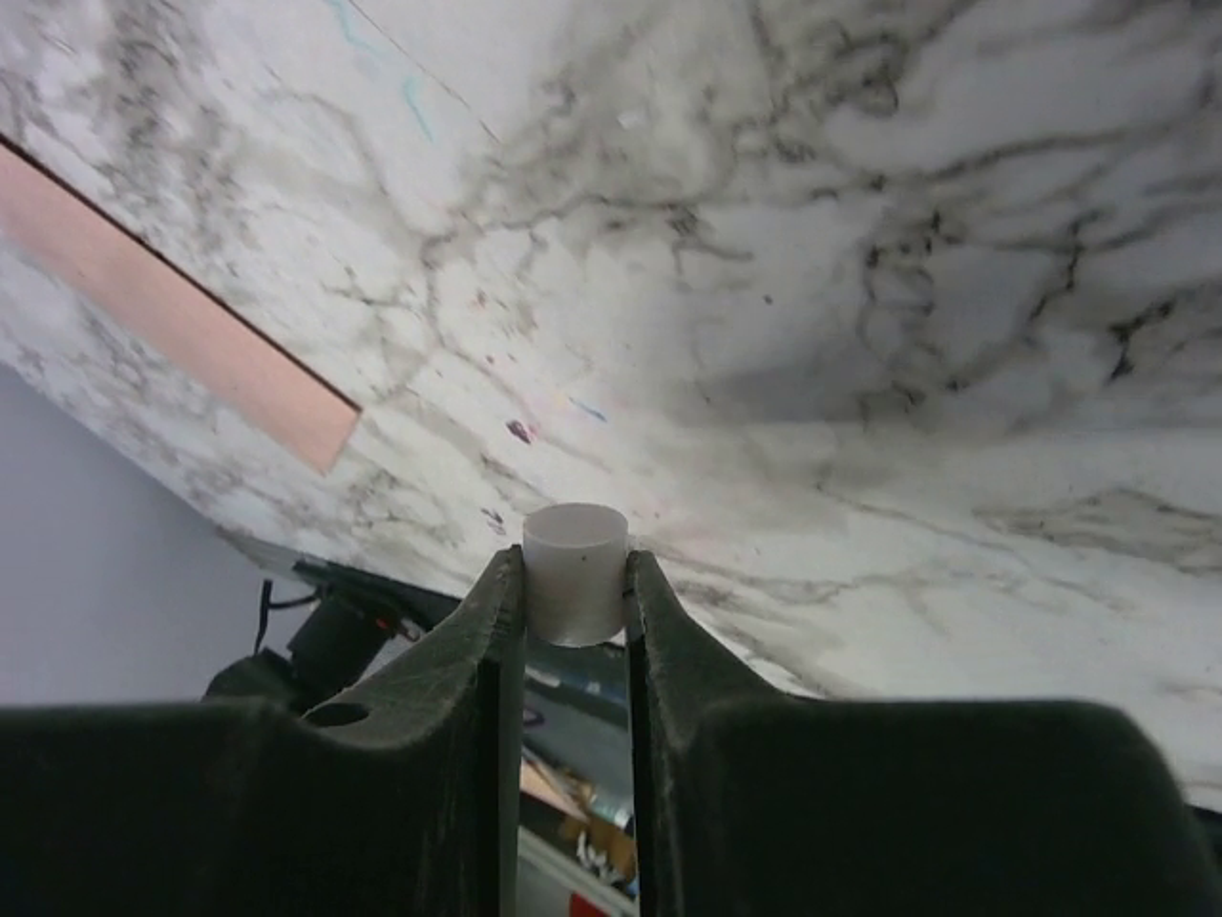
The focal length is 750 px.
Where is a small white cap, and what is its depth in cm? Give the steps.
Location: (573, 570)
Edge pixels: (575, 503), (575, 646)
Apparent size = 646 - 503 = 143 px
Real size ≈ 2.8 cm
Distance = focal length × real size / apparent size = 750 × 2.8 / 143 = 14.7 cm
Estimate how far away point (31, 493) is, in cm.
68.9
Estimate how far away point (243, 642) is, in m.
0.832
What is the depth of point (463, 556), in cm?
35.3
